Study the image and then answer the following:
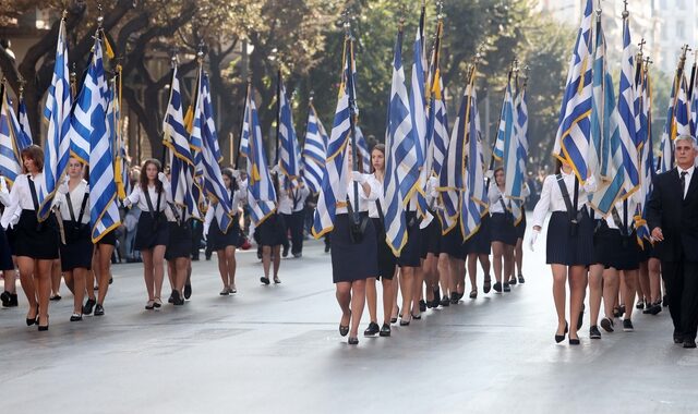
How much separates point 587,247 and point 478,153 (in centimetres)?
657

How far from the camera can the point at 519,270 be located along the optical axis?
72.3 ft

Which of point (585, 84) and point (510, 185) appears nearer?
point (585, 84)

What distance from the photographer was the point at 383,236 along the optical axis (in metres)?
14.8

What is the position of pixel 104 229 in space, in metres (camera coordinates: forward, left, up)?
(16.84, 2.84, -0.26)

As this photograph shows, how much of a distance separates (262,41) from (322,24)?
1.76 metres

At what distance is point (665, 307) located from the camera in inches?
711

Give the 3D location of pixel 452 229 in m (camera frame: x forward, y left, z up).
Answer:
(18.61, -1.32, -0.29)

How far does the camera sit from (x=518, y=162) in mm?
21438

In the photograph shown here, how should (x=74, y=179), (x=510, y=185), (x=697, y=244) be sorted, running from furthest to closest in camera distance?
(x=510, y=185)
(x=74, y=179)
(x=697, y=244)

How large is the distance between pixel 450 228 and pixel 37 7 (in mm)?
14761

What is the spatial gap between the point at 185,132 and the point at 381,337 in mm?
6912

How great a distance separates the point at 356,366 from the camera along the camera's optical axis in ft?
39.3

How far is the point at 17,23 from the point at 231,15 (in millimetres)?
7820

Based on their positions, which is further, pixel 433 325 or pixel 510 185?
pixel 510 185

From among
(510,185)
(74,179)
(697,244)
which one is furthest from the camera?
(510,185)

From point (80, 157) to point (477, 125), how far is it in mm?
5922

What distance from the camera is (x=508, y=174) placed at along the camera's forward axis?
2111 centimetres

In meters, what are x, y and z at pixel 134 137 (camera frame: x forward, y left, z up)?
(47.19, 6.97, 2.25)

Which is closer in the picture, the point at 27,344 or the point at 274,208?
the point at 27,344

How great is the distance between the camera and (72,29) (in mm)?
27609

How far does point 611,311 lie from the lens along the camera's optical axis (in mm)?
14719

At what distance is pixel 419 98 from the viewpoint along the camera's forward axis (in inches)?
640
